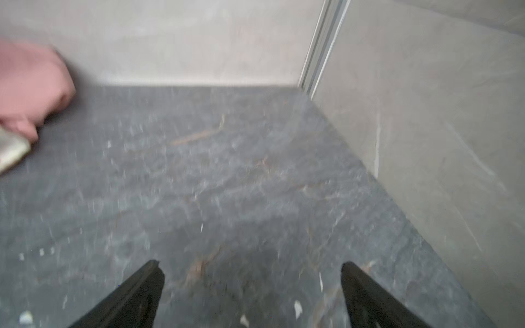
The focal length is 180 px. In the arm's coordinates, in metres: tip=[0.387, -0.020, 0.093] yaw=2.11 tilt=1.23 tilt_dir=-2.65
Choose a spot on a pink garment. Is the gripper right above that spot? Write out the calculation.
Pink garment: pixel (37, 88)
Going straight down, the gripper lands at: (235, 302)
Offset right in the image ≈ -0.266 m
Offset up in the image ≈ 0.202 m
Image right, in the arm's axes = (cos(yaw), sin(yaw)) = (cos(2.11), sin(2.11)) = (-0.513, 0.858)
Image up, in the arm's axes = (-sin(yaw), cos(yaw)) = (-0.858, -0.513)
Move = offset right * image right + offset up * image up = -0.266 * (-0.513, 0.858) + 0.202 * (-0.858, -0.513) = (-0.037, -0.332) m
Target = tip + move = (0.387, -0.020) + (-0.037, -0.332) = (0.350, -0.352) m
Distance to move = sqrt((-0.037)^2 + (-0.332)^2) = 0.334 m
Lined up (within 0.02 m)? 0.334 >= 0.02, so no
